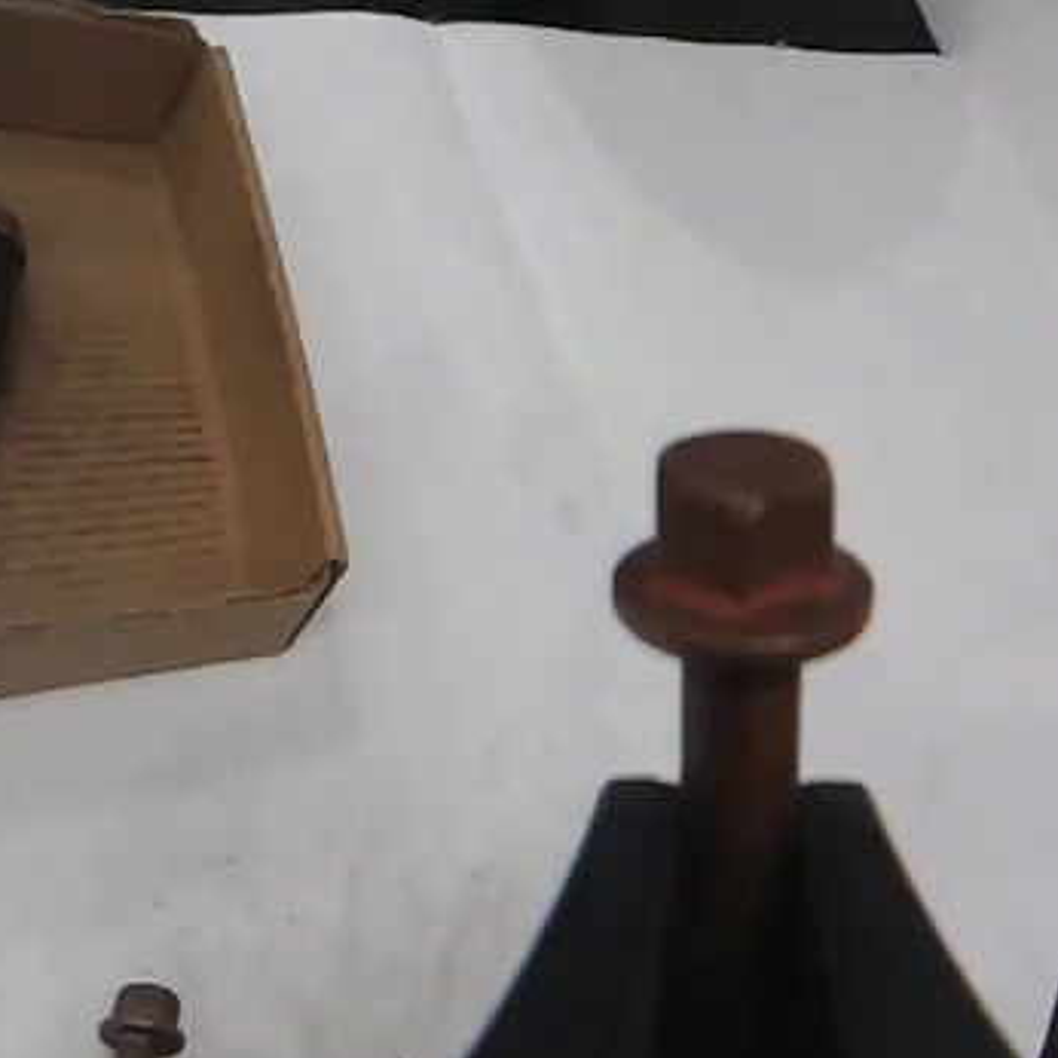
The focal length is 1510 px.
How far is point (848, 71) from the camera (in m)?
0.591
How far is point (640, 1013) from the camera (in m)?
0.086
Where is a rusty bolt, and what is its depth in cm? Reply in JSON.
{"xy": [744, 579], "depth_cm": 9.8}
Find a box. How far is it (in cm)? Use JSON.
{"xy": [264, 282], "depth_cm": 36.7}
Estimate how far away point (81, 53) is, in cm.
37.5
